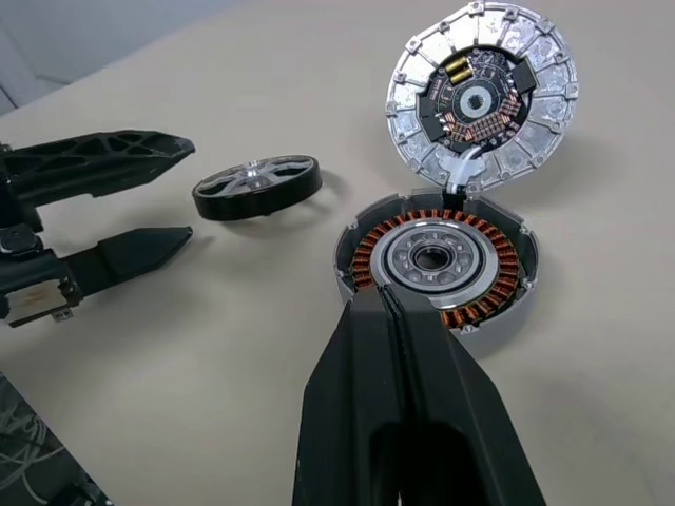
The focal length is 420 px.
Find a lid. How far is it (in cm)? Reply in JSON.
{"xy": [483, 92], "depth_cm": 21.1}
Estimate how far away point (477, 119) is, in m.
0.215
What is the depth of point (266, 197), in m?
0.235
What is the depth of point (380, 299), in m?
0.083
